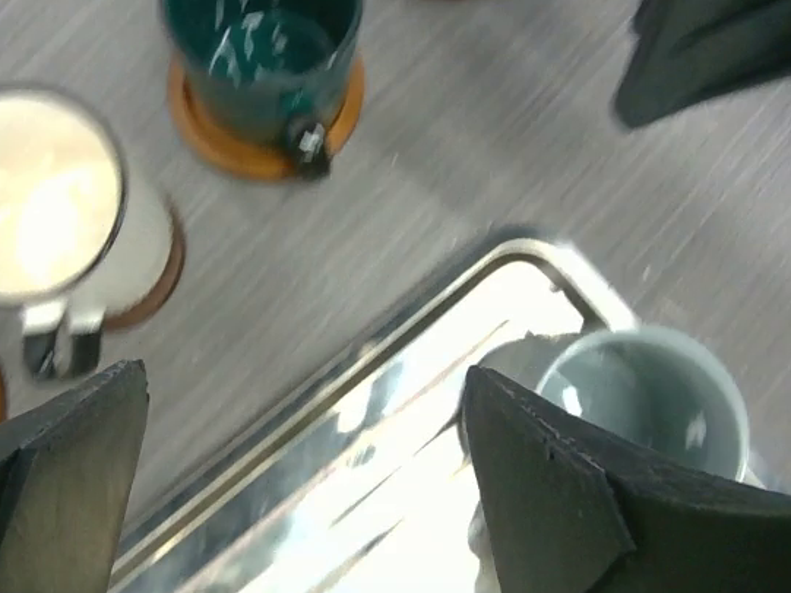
Relative to the gripper, the dark teal cup near <260, 3> is on the left.
Straight-line range from the fingertips to the cream mug near <44, 231>: 15.4 cm.
